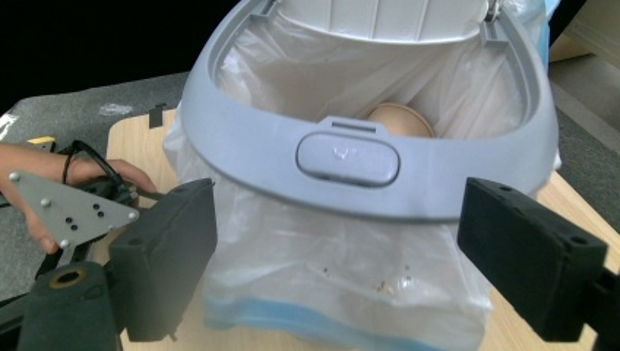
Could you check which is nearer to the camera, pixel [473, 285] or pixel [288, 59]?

Pretty sure it's pixel [473, 285].

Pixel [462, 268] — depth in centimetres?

About 12 centimeters.

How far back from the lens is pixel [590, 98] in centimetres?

Its depth is about 149 centimeters.

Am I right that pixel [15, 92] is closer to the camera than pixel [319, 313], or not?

No.

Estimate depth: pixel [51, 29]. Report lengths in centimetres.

108 centimeters or so.

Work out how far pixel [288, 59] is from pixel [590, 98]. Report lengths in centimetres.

They're about 184 centimeters apart.

